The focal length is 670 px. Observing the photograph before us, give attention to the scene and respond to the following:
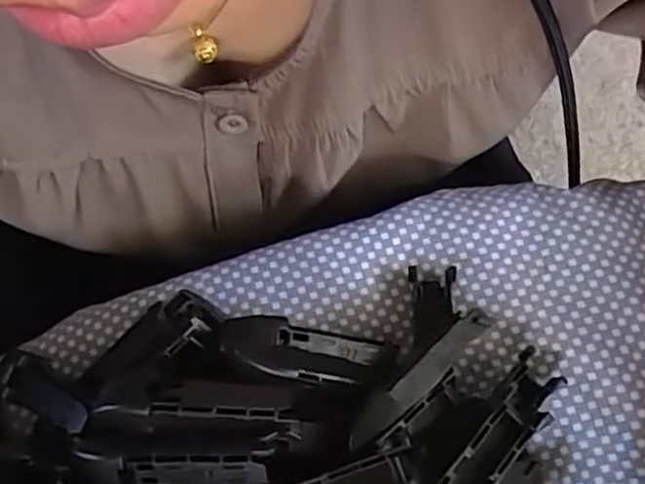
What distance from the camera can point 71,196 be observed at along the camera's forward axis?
0.935 feet

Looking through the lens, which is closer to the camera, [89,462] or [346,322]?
[89,462]

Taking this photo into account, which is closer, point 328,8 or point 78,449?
point 78,449

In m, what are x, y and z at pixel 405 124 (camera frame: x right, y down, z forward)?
(0.038, -0.053, 0.304)

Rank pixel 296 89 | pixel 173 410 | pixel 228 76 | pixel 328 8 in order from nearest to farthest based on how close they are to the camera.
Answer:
pixel 173 410 → pixel 328 8 → pixel 296 89 → pixel 228 76

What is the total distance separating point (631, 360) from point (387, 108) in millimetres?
140

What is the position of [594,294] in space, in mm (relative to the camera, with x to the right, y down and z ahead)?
(106, 20, 261)

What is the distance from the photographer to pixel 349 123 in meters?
0.282

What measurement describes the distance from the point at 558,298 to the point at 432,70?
103 mm

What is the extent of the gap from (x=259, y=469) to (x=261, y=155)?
0.151 m

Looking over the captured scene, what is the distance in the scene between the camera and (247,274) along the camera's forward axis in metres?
0.274

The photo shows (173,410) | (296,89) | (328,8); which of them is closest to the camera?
(173,410)

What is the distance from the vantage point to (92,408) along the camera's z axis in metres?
0.223

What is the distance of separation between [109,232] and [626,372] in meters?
0.230

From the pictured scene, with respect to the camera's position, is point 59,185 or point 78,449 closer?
point 78,449

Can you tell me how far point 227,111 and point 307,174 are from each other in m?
0.045

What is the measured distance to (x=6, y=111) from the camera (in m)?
0.238

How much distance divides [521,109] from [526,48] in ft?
0.101

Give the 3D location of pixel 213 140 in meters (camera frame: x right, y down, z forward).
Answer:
(-0.048, -0.045, 0.299)

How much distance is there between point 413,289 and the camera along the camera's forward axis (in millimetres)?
270

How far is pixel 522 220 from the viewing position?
276mm

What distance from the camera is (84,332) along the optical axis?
270 millimetres

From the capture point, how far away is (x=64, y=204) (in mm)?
286
